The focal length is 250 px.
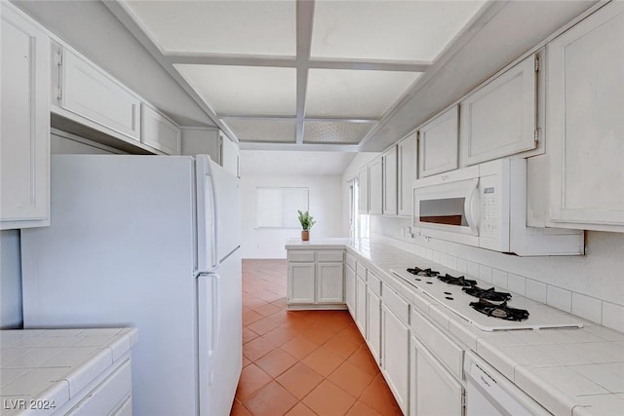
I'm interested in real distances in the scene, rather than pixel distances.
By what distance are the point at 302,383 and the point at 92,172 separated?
2028 mm

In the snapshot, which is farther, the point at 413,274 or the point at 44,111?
the point at 413,274

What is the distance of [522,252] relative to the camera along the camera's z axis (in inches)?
45.1

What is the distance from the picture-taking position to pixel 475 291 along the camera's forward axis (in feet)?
4.80

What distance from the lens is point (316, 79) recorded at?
148 cm

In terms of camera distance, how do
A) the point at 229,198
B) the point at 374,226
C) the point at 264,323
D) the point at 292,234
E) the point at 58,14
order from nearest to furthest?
the point at 58,14 → the point at 229,198 → the point at 264,323 → the point at 374,226 → the point at 292,234

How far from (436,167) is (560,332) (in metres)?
1.17

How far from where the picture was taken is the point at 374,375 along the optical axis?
214 cm

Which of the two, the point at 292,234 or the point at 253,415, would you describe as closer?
the point at 253,415

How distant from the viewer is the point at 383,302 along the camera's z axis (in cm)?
202

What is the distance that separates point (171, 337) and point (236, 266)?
0.71 m

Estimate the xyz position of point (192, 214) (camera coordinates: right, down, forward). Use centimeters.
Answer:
(-57, 3, 121)

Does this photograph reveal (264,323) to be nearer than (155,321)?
No

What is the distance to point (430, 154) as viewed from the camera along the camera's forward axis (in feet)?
6.43

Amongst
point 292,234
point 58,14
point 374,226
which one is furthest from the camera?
point 292,234

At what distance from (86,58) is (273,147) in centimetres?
183

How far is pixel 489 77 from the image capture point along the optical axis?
135 centimetres

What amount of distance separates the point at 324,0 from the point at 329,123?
1.32 metres

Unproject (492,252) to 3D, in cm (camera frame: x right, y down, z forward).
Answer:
(116, 29, 163)

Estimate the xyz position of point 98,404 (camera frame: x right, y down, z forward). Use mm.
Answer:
(-747, 691, 890)

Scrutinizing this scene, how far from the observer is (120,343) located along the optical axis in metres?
1.02

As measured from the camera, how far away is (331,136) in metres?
2.66

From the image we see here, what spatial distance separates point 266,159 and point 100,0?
4540 millimetres
